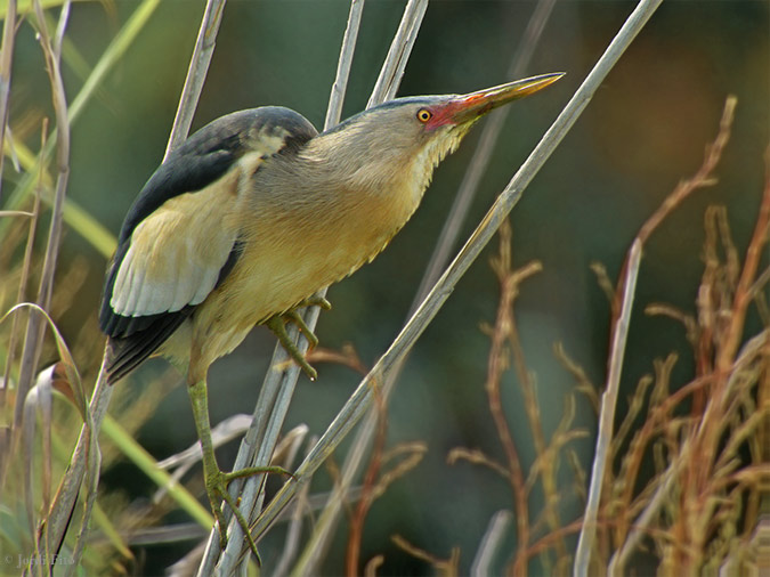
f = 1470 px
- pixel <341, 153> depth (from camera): 664 millimetres
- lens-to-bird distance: 657 millimetres
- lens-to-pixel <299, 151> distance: 681 millimetres
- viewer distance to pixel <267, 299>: 656 millimetres
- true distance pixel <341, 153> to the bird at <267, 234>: 50 millimetres
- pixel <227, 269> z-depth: 661 millimetres
